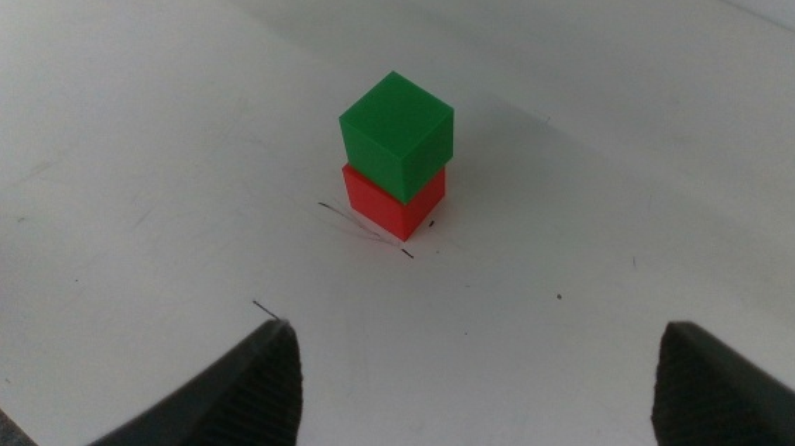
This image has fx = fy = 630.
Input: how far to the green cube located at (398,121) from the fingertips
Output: That's about 26.9 centimetres.
